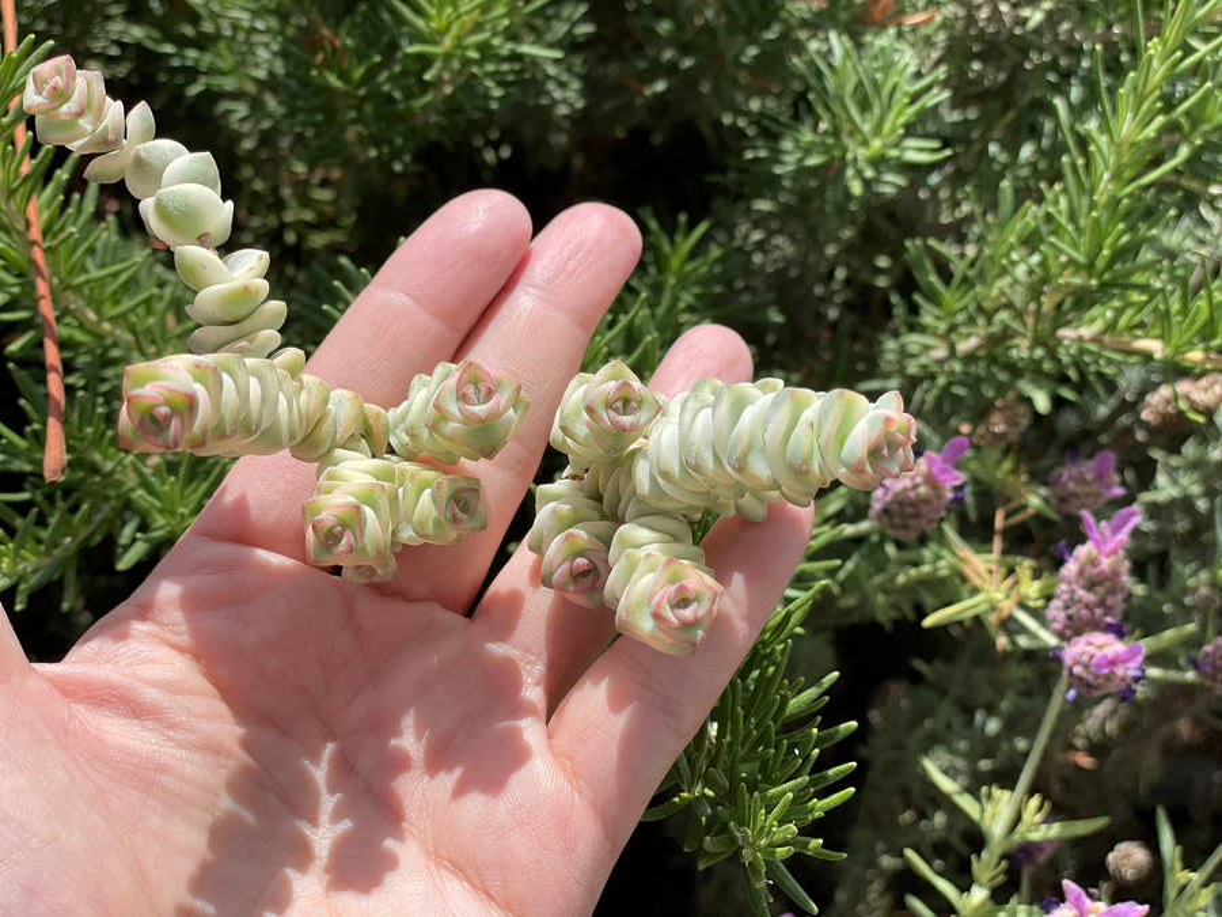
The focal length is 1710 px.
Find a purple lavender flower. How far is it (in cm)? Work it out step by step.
Location: (1093, 578)
Opposite edges: (1066, 639), (1126, 507)
Size in pixels = sqrt((1126 - 1066)**2 + (639 - 507)**2) = 145 px
True size ~ 2.9 cm
Distance from the camera = focal length * true size / size in pixels = 1710 * 2.9 / 145 = 34.2 cm
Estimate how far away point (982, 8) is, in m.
0.376
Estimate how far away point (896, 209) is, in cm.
40.1
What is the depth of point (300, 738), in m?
0.304
